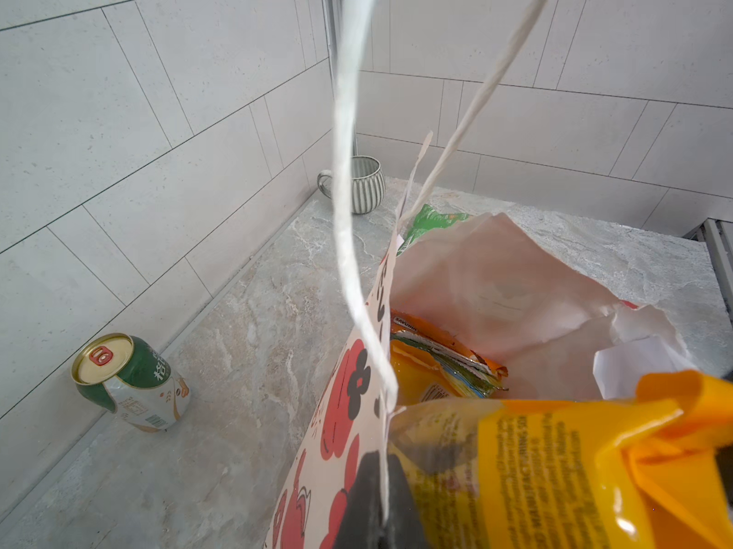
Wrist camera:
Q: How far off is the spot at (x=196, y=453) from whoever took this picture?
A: Somewhere near 34.8 centimeters.
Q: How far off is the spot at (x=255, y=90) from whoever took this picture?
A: Somewhere near 51.1 centimeters.
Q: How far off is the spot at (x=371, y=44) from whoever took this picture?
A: Somewhere near 64.1 centimeters.
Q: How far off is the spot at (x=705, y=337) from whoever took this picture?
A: Somewhere near 40.2 centimeters.
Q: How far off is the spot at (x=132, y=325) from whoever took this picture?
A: Somewhere near 41.9 centimeters.
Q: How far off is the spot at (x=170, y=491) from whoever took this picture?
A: Somewhere near 32.4 centimeters.
